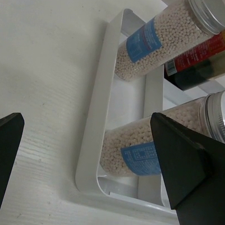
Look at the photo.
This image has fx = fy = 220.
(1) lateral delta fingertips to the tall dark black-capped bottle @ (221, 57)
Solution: Right by 183 mm
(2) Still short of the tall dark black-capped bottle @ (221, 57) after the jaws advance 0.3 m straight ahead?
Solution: No
